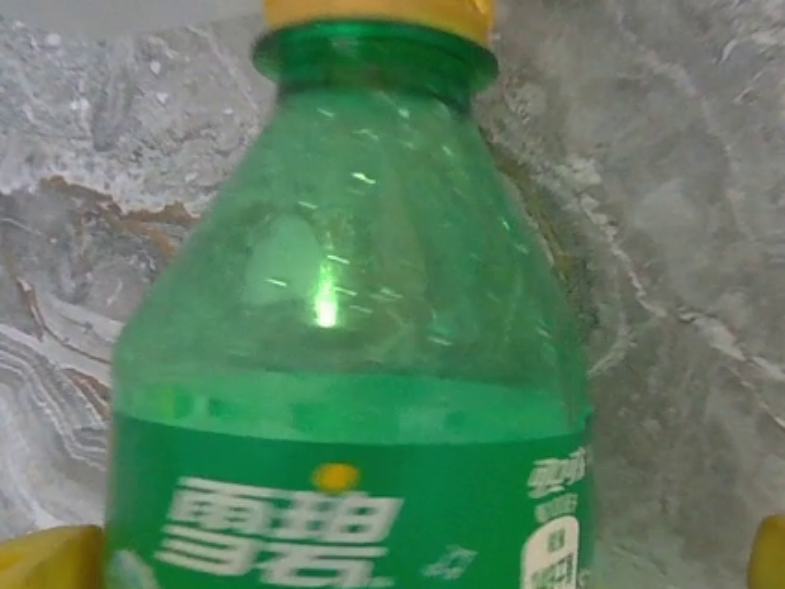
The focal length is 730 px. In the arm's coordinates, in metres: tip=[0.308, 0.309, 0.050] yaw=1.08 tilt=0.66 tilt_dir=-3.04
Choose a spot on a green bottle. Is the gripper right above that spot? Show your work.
Green bottle: at (352, 523)
Where the gripper would land: (434, 558)
Error right in the picture: about 0.003 m
Error up in the picture: about 0.011 m
Picture right, in the arm's axes = (cos(yaw), sin(yaw)) = (cos(1.08), sin(1.08)) = (0.471, 0.882)
Picture up, in the arm's axes = (-sin(yaw), cos(yaw)) = (-0.882, 0.471)
Move = error right * picture right + error up * picture up = 0.003 * (0.471, 0.882) + 0.011 * (-0.882, 0.471) = (-0.008, 0.008) m
New position = tip + move = (0.308, 0.309) + (-0.008, 0.008) = (0.300, 0.317) m
Length of the move = sqrt((-0.008)^2 + 0.008^2) = 0.011 m
Lined up (within 0.02 m)? 0.011 < 0.02, so yes
